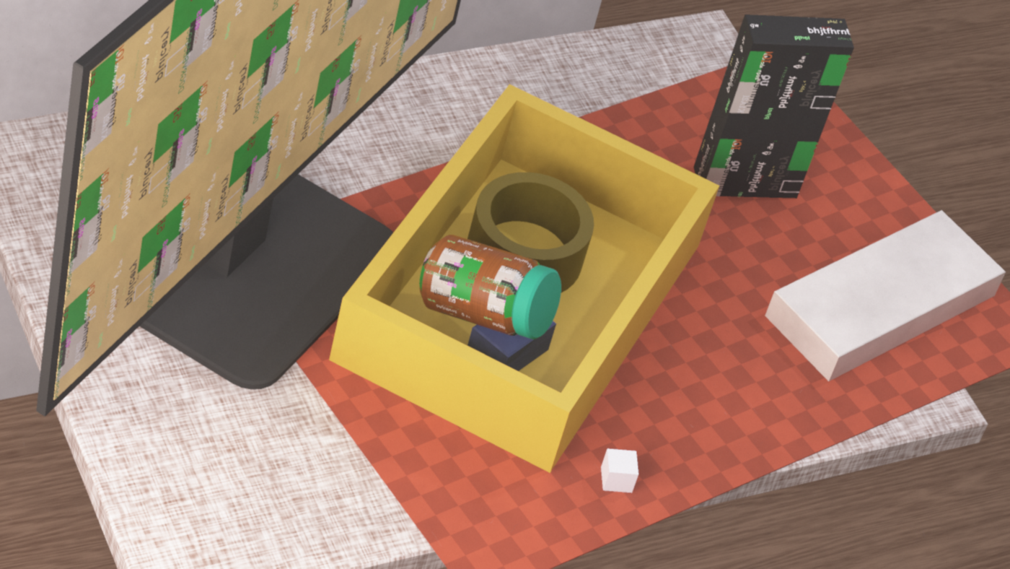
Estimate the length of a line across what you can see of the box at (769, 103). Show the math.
Real span ≈ 9.6 cm
Endpoints: (720, 87), (824, 122)
Span in the image = √((824 - 720)² + (122 - 87)²) = 110 px
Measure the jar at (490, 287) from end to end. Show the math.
Real span ≈ 11.2 cm
Endpoints: (423, 266), (557, 308)
Span in the image = √((557 - 423)² + (308 - 266)²) = 140 px
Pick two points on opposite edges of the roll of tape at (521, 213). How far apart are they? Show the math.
Real span ≈ 10.3 cm
Endpoints: (481, 191), (586, 250)
Span in the image = √((586 - 481)² + (250 - 191)²) = 120 px
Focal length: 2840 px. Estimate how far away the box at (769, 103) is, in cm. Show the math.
Depth = focal length · real span / span in the image = 2840 · 9.6 / 110 = 247.9 cm
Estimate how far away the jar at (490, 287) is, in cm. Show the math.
Depth = focal length · real span / span in the image = 2840 · 11.2 / 140 = 227.2 cm
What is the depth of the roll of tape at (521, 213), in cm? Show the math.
Depth = focal length · real span / span in the image = 2840 · 10.3 / 120 = 243.8 cm
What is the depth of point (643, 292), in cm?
228.6
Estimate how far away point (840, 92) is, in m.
3.592
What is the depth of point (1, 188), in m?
2.336
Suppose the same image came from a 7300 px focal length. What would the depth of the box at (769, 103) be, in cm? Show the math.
Depth = focal length · real span / span in the image = 7300 · 9.6 / 110 = 637.1 cm
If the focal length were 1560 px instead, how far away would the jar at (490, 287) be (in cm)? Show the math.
Depth = focal length · real span / span in the image = 1560 · 11.2 / 140 = 124.8 cm
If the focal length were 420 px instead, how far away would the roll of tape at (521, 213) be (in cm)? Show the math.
Depth = focal length · real span / span in the image = 420 · 10.3 / 120 = 36.0 cm
